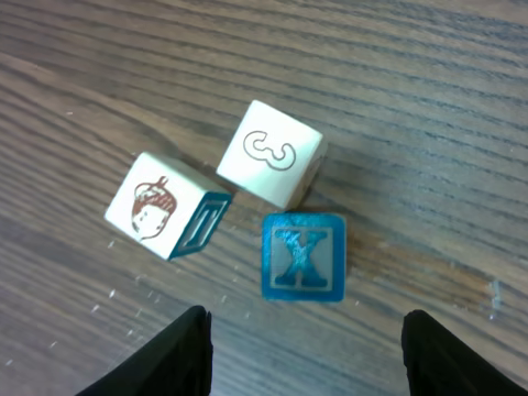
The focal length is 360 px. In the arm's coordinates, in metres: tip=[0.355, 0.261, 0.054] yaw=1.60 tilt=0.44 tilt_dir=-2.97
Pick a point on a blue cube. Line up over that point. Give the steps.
Blue cube: pixel (303, 268)
Spot straight below the gripper: (321, 297)
Offset right in the image ≈ -0.006 m
Offset up in the image ≈ 0.010 m
Image right, in the arm's axes = (cos(yaw), sin(yaw)) = (cos(1.60), sin(1.60)) = (-0.029, 1.000)
Image up, in the arm's axes = (-sin(yaw), cos(yaw)) = (-1.000, -0.029)
Move = offset right × image right + offset up × image up = -0.006 × (-0.029, 1.000) + 0.010 × (-1.000, -0.029) = (-0.010, -0.006) m
Target = tip + move = (0.355, 0.261) + (-0.010, -0.006) = (0.345, 0.255) m
Distance to move = √((-0.010)² + (-0.006)²) = 0.012 m
Lined up already (within 0.02 m)? 0.012 < 0.02, so yes
